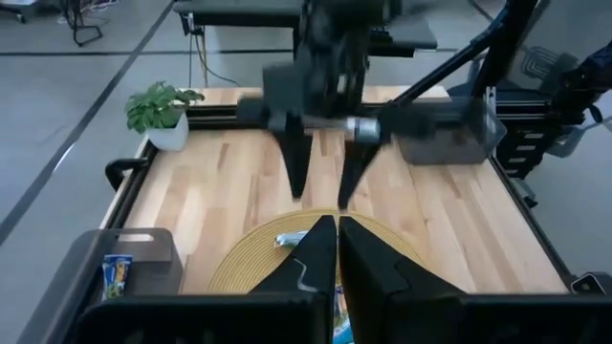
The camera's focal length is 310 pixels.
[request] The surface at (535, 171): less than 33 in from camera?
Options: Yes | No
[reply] No
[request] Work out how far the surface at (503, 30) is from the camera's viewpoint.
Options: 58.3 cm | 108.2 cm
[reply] 58.3 cm
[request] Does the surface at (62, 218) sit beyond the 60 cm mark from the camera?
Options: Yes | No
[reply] Yes
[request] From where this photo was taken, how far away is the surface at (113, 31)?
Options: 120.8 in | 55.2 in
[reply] 120.8 in
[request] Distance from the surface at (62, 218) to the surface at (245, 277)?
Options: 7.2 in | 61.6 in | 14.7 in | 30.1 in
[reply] 61.6 in
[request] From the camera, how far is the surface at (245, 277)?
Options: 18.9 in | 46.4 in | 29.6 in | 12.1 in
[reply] 18.9 in
